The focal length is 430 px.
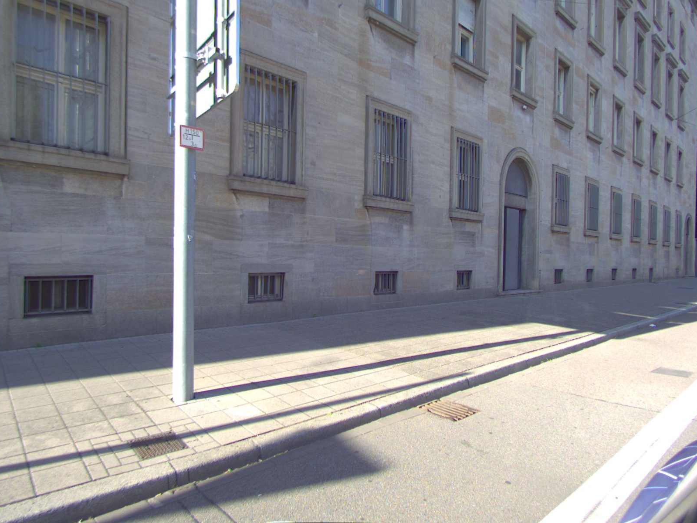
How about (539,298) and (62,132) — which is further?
(539,298)

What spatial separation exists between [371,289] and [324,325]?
236 cm

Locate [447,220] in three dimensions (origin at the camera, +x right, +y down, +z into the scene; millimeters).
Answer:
(2685, -1075, 11934)

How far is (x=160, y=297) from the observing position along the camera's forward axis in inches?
257

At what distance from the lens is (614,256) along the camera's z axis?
21303 mm

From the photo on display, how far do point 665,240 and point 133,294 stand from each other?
103 feet

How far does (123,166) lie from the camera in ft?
20.1

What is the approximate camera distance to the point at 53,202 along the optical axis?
18.4ft

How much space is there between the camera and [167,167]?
21.9 ft

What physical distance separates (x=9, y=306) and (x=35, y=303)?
339mm

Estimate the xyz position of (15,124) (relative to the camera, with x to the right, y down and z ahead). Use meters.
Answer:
(-4.47, -1.77, 5.55)

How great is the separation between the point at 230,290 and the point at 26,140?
11.8 ft

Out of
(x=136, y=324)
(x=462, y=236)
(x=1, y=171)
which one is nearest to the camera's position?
(x=1, y=171)

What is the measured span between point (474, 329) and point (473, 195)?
5.92 meters

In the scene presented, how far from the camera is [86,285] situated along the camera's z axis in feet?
19.9

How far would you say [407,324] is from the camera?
327 inches

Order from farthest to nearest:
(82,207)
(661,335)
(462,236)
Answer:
1. (462,236)
2. (661,335)
3. (82,207)

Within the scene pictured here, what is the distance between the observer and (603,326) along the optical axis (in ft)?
30.3

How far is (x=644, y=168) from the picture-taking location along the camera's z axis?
24385 millimetres

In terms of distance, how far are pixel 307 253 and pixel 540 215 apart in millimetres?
10464

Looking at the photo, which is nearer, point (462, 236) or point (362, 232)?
point (362, 232)

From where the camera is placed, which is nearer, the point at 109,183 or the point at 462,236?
the point at 109,183

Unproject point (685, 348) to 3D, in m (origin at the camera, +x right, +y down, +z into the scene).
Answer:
(5.66, 1.42, 7.65)
